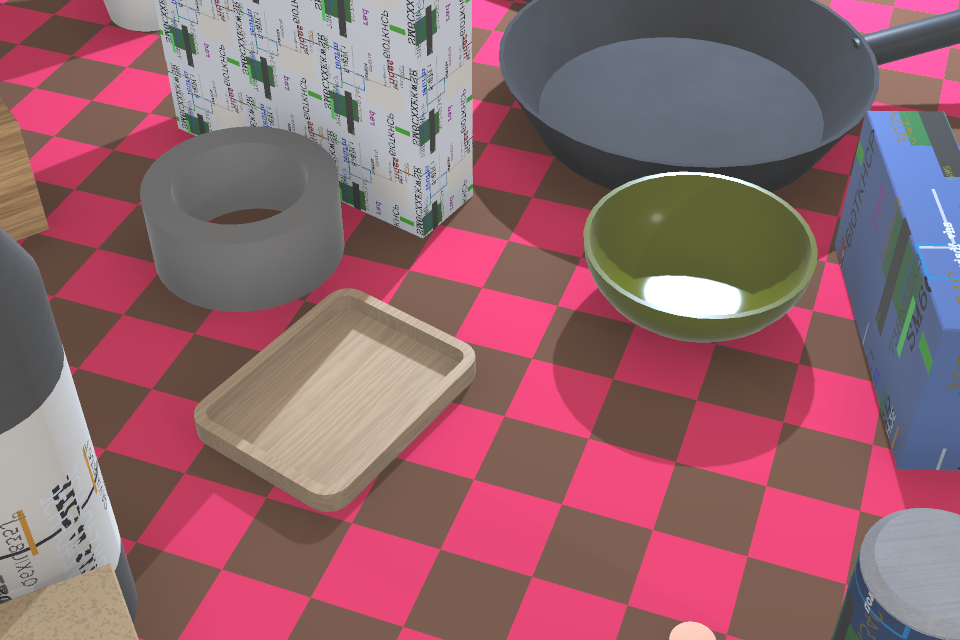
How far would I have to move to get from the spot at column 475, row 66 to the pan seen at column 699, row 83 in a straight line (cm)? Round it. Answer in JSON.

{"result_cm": 15}

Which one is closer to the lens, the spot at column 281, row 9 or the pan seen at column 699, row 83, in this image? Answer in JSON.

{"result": "spot at column 281, row 9"}

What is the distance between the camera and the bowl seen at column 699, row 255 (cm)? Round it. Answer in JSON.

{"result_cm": 75}

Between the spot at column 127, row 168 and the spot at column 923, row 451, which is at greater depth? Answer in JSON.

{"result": "spot at column 127, row 168"}

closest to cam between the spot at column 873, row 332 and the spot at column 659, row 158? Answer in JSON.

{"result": "spot at column 873, row 332"}

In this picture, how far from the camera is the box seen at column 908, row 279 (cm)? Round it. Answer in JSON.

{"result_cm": 62}

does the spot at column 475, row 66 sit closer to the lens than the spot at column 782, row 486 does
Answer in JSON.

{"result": false}

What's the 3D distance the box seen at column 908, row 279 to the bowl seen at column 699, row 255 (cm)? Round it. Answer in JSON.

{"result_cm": 15}

